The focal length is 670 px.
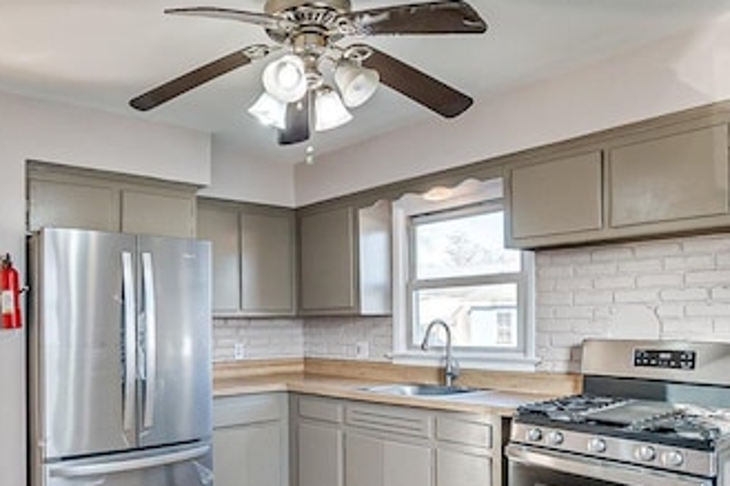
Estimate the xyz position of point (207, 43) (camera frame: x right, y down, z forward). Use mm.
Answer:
(-660, -810, 2816)

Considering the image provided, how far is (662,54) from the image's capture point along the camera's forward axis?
9.78 ft

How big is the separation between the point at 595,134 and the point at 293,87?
1.60 metres

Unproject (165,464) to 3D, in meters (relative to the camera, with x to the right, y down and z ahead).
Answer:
(-1.04, 1.15, 3.28)

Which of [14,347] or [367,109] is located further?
[367,109]

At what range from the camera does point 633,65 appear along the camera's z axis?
3065 mm

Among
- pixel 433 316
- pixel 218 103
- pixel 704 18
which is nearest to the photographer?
pixel 704 18

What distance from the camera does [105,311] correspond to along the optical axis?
3.16 meters

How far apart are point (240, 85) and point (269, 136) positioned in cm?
87

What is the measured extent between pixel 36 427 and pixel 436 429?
1955 millimetres

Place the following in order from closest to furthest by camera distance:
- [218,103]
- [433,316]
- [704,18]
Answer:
1. [704,18]
2. [218,103]
3. [433,316]

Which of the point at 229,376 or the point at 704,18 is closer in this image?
the point at 704,18

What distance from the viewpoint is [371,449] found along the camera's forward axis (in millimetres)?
3597

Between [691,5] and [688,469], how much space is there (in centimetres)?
169

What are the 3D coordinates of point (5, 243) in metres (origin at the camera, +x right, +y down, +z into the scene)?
(-1.77, 0.00, 3.15)

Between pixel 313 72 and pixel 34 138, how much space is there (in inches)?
70.3

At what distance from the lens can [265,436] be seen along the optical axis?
13.1ft

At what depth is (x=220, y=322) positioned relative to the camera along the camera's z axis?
4.57 metres

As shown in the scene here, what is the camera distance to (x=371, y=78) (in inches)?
87.8

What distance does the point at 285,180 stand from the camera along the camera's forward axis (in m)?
4.84

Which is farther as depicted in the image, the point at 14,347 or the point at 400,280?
the point at 400,280

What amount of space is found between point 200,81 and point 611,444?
1989 millimetres

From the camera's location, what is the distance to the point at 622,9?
2718mm
